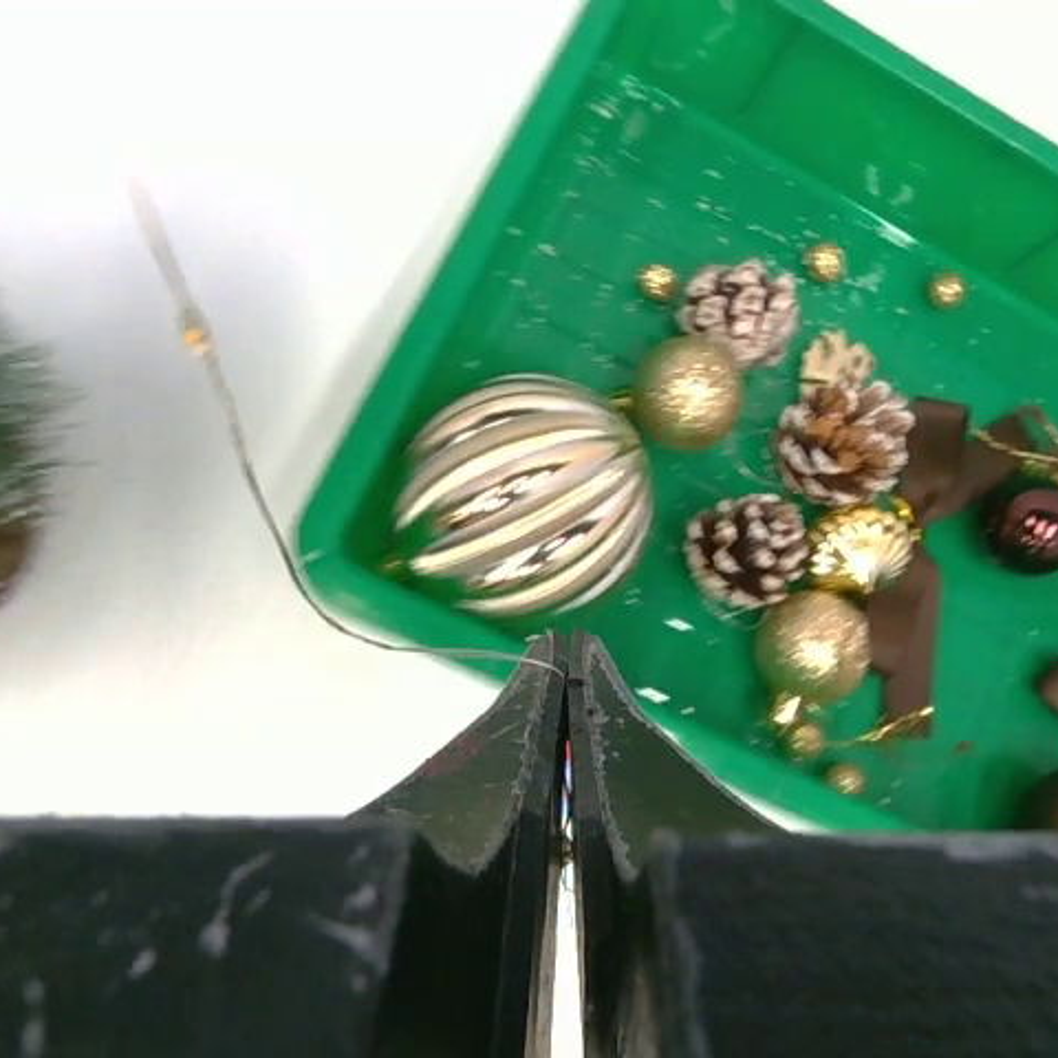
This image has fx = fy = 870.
Taking the gold ribbed ornament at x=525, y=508 as the fixed target, in which direction, right or left, must the green tray at x=695, y=133 travel within the frame?
Left.

In the frame, which way do you look from the green tray at x=695, y=133 to find the gold ribbed ornament: down or up?
Down.

Does the gold ribbed ornament have a width below 28 millimetres? Yes or no?
No.

In comparison to the green tray at x=695, y=133, how is the gold ribbed ornament placed relative to the camera: closer or farther?
Closer.

